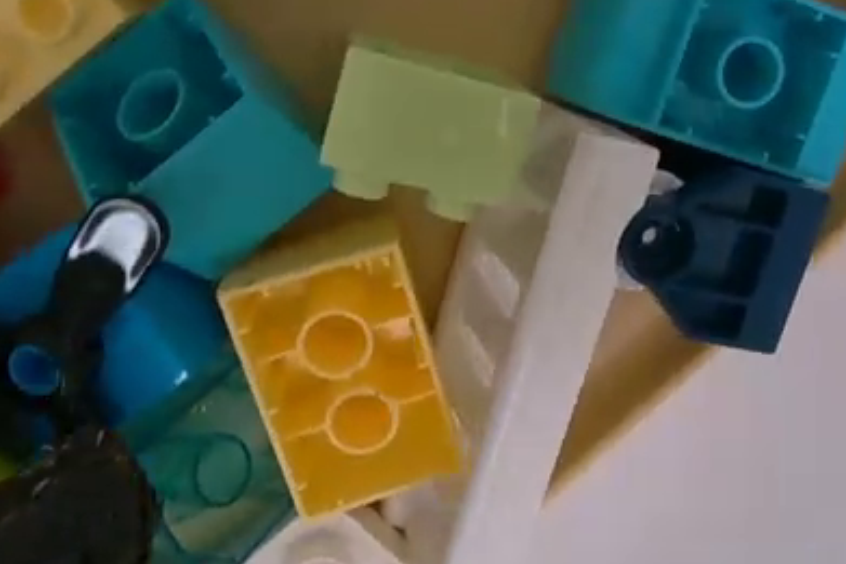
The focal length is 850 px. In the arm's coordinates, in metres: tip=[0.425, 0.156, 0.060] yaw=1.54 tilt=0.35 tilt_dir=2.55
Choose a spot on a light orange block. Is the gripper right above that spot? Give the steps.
Light orange block: at (321, 312)
Where the gripper would land: (453, 288)
Gap right in the image ≈ -0.025 m
Gap up in the image ≈ 0.000 m
Image right, in the arm's axes = (cos(yaw), sin(yaw)) = (cos(1.54), sin(1.54)) = (0.031, 1.000)
Image up, in the arm's axes = (-sin(yaw), cos(yaw)) = (-1.000, 0.031)
Move = gap right × image right + gap up × image up = -0.025 × (0.031, 1.000) + 0.000 × (-1.000, 0.031) = (-0.001, -0.025) m
New position = tip + move = (0.425, 0.156) + (-0.001, -0.025) = (0.424, 0.131) m
Length of the move = √((-0.001)² + (-0.025)²) = 0.025 m
Lined up (within 0.02 m)? 0.025 ≥ 0.02, so no
